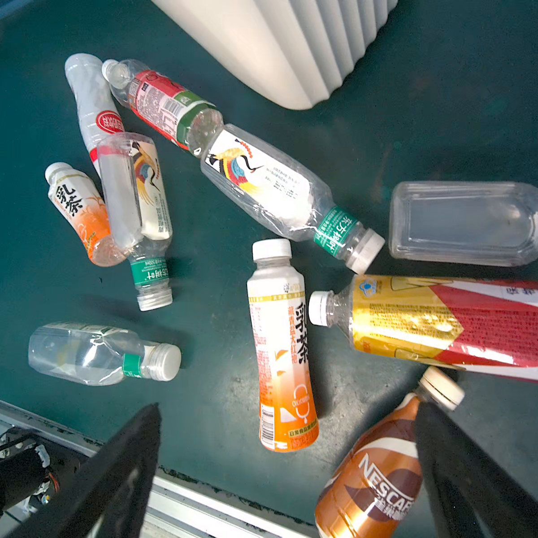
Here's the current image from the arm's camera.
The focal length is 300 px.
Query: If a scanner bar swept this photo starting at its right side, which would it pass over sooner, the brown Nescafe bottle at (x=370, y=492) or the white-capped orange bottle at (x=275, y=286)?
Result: the brown Nescafe bottle
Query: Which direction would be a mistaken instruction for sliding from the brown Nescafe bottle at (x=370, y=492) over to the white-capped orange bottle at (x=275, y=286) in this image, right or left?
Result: right
